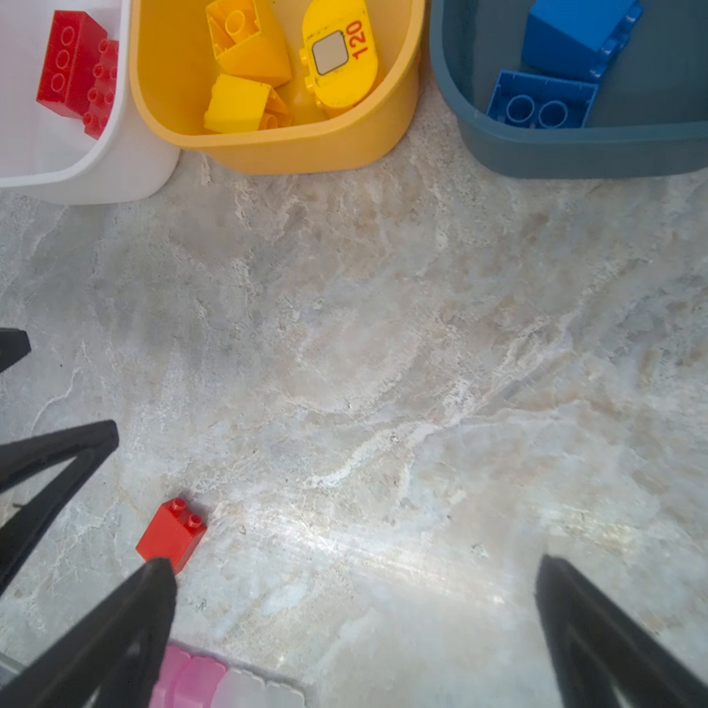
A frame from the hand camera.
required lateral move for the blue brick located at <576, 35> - Right
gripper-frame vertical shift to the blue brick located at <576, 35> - 12.9 cm up
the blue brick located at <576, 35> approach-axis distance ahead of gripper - 16.5 cm
